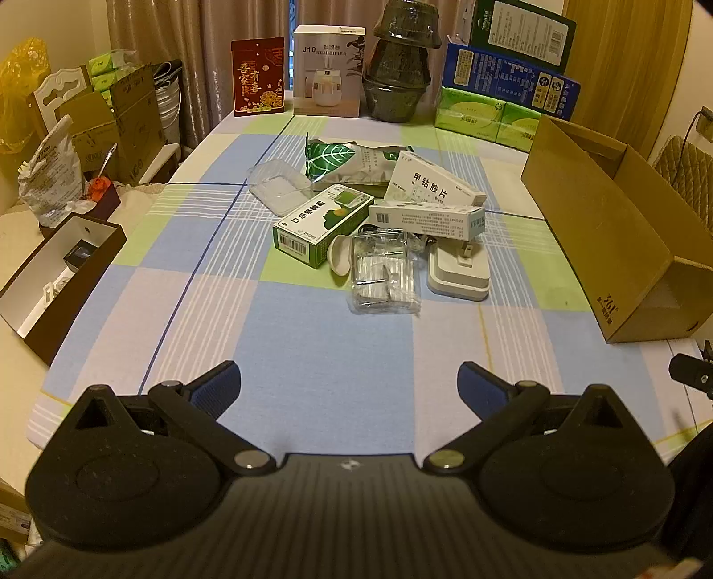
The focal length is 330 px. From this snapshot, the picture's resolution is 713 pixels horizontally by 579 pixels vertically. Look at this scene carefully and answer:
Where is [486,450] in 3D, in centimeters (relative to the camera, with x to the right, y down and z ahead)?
(2.9, 3.6, 6.1)

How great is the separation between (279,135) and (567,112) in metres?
0.566

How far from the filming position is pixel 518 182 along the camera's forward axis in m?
0.494

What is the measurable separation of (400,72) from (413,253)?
0.400 metres

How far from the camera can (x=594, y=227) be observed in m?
0.310

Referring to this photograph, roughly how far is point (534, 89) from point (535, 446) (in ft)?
2.202

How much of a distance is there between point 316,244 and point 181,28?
1.568 meters

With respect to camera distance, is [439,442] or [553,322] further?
[553,322]

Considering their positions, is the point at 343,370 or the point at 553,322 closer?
the point at 343,370

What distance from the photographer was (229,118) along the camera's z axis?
58.6 cm

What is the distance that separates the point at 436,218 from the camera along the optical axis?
0.306 metres

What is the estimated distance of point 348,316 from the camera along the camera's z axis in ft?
0.964

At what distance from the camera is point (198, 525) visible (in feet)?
0.130

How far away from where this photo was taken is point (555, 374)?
258 millimetres

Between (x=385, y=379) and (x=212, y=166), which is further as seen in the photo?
(x=212, y=166)

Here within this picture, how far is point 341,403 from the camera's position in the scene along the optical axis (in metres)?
0.238

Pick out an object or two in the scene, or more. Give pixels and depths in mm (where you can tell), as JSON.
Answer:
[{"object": "dark wrapped pot", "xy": [399, 67], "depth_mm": 512}, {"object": "green medicine box", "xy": [319, 225], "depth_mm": 331}, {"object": "leaf-print foil pouch", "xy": [343, 162], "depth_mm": 390}, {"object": "white plug adapter", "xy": [459, 269], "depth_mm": 304}, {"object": "open dark gift box", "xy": [58, 271]}, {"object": "clear plastic tray", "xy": [279, 185]}]

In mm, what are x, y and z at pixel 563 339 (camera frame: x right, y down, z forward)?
(217, 56, 287)
